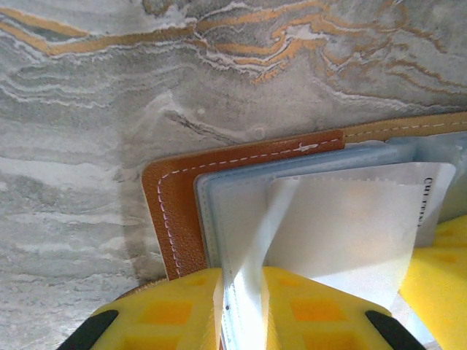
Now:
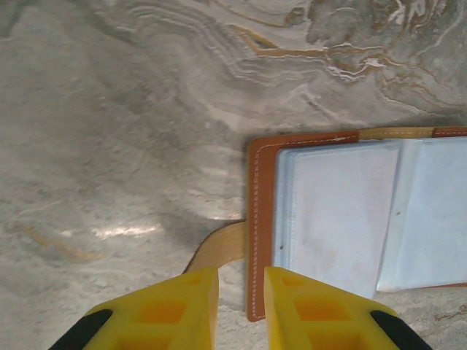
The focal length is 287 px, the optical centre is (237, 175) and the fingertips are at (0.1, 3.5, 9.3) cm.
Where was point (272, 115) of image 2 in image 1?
[118, 154]
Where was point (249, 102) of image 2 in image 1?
[67, 139]
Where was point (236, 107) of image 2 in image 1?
[43, 151]
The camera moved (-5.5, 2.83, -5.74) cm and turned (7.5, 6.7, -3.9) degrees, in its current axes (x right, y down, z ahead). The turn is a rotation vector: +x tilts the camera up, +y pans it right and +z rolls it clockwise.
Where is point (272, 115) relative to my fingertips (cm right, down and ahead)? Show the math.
Same point in image 1: (118, 154)
Lens distortion: small
With the camera's turn undone = (118, 154) rotated by (-7.5, -6.7, 3.9) degrees = (77, 182)
Shift in x = 77 - 272 = -195 px
Pixels from centre = 77 - 237 = -160 px
Depth = (focal length · move right - pixels from centre · move ahead) / shift = (287 · (-5.5) - (-160) · (-5.74)) / (-195) = (-1578.5 - 918.4) / (-195) = -2496.9 / (-195) = 12.8 cm
Right of the camera = (x - centre x) · depth / focal length = (272 - 237) · 12.8 / 287 = 1.6 cm
Down from the camera = (y - centre y) · depth / focal length = (115 - 175) · 12.8 / 287 = -2.7 cm
Offset = (right, down, depth) - fingertips = (1.6, -2.7, 12.8) - (0.1, 3.5, 9.3) = (1.5, -6.2, 3.5) cm
Would closing now pinch that exact spot? no
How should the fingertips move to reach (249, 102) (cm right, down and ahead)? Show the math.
Same point in image 1: (67, 139)
Lens distortion: small
With the camera's turn undone = (67, 139) rotated by (-7.5, -6.7, 3.9) degrees = (22, 162)
Shift in x = 22 - 249 = -227 px
Pixels from centre = 22 - 237 = -215 px
Depth = (focal length · move right - pixels from centre · move ahead) / shift = (287 · (-5.5) - (-215) · (-5.74)) / (-227) = (-1578.5 - 1234.1) / (-227) = -2812.6 / (-227) = 12.4 cm
Right of the camera = (x - centre x) · depth / focal length = (249 - 237) · 12.4 / 287 = 0.5 cm
Down from the camera = (y - centre y) · depth / focal length = (102 - 175) · 12.4 / 287 = -3.2 cm
Offset = (right, down, depth) - fingertips = (0.5, -3.2, 12.4) - (0.1, 3.5, 9.3) = (0.4, -6.7, 3.1) cm
Would closing now pinch that exact spot? no
